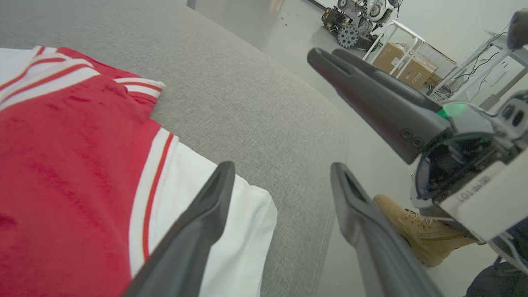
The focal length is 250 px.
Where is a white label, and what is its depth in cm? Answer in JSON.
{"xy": [454, 201], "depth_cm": 10.2}
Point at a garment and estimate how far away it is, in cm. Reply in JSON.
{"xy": [84, 180], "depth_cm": 12.6}
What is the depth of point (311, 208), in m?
0.252
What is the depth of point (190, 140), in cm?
21.6
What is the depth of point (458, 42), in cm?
289.2
